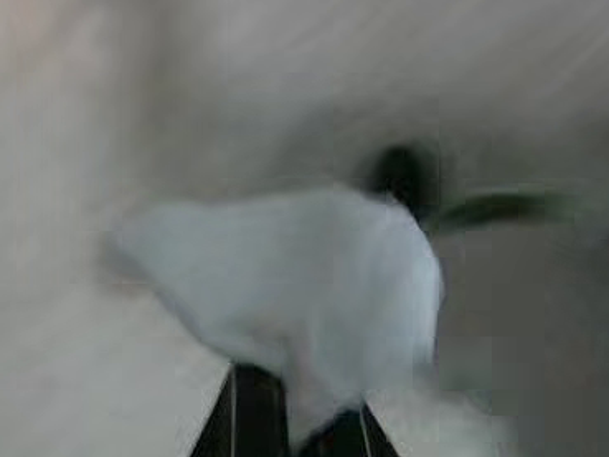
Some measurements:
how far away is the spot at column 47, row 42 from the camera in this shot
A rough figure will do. approx. 63 centimetres
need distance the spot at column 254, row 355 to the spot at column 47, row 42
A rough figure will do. approx. 62 centimetres
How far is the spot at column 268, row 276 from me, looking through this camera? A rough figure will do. approx. 10 centimetres
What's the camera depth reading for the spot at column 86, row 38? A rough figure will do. approx. 63 centimetres
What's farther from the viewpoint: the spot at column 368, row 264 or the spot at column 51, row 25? the spot at column 51, row 25
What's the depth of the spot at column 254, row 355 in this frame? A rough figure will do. approx. 9 centimetres
